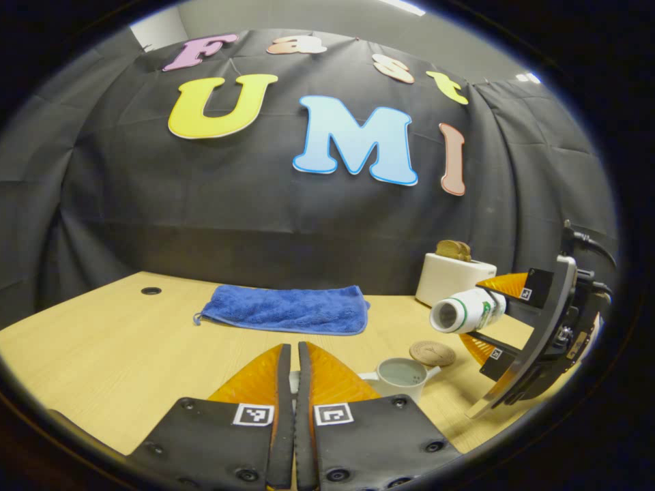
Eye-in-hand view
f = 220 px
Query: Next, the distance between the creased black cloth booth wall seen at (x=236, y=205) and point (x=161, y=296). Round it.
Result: 37 cm
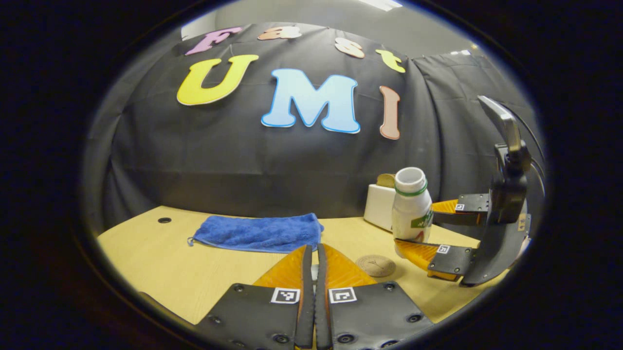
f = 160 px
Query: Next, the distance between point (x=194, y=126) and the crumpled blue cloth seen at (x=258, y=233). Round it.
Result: 55 cm
